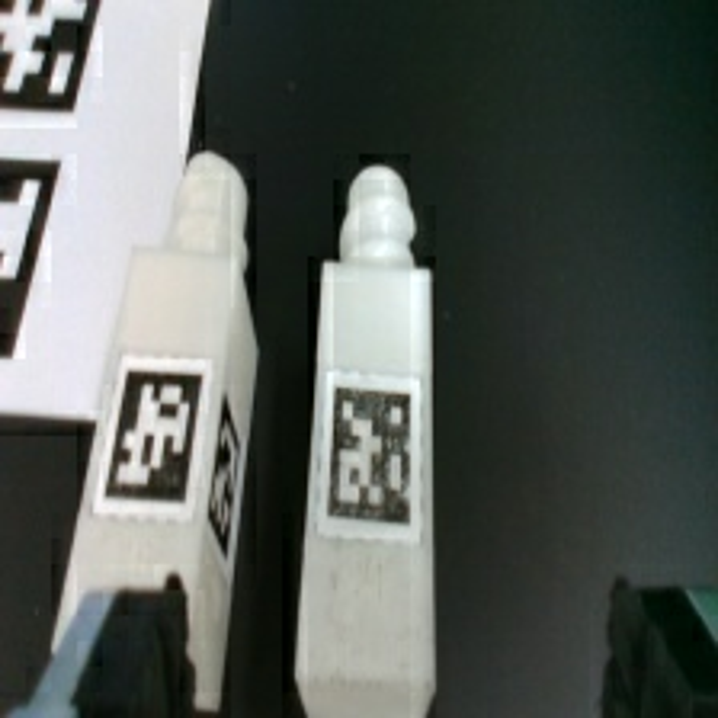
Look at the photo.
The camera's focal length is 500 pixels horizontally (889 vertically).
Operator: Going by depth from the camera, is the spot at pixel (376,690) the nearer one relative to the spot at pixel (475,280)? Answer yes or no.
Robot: yes
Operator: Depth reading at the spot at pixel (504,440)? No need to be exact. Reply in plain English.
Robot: About 159 mm from the camera.
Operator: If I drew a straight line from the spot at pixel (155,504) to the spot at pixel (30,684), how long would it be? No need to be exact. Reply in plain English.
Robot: ~58 mm
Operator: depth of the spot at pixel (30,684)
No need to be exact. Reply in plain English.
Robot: It's about 136 mm away.
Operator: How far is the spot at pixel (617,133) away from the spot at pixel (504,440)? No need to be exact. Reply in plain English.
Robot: Roughly 92 mm in a straight line.
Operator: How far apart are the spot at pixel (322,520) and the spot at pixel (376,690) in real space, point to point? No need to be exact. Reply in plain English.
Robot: Around 23 mm, point to point.
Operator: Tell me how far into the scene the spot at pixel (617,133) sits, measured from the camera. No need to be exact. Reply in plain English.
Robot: Depth: 198 mm.
